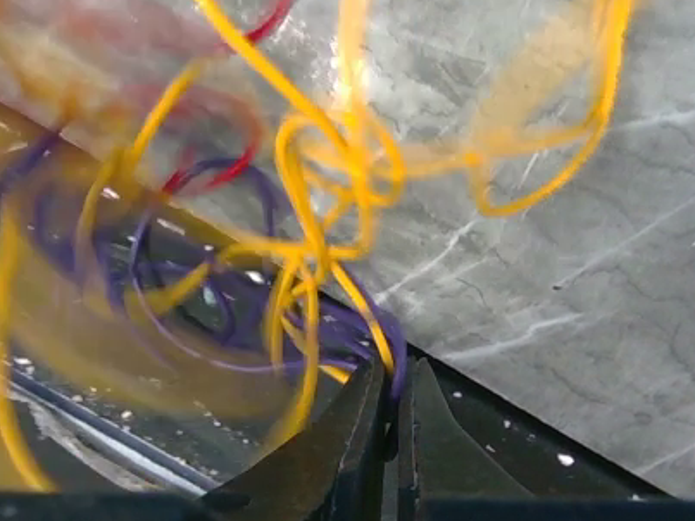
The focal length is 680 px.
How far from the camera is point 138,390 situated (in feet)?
0.574

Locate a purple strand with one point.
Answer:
(400,352)

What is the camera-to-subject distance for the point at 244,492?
7.7cm

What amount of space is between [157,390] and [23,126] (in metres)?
0.068

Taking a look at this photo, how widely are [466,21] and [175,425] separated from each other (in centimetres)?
11.9

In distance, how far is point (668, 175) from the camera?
0.126m

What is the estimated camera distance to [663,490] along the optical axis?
0.497 feet

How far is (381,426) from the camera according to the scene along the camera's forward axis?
0.112 m

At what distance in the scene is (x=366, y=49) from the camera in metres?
0.132

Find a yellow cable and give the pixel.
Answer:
(321,171)

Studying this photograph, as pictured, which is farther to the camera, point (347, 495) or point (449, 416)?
point (449, 416)

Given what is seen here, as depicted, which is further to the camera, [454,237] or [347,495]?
[454,237]

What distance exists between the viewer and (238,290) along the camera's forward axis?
15.8 centimetres

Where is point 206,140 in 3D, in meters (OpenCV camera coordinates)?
(-0.029, -0.025, 0.147)

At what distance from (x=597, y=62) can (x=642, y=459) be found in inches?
3.53

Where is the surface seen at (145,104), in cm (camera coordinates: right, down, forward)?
(-4.2, -3.2, 14.8)

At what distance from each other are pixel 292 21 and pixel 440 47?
29 mm

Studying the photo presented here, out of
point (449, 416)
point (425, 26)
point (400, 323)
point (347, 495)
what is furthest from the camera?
point (400, 323)

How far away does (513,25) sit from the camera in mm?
124
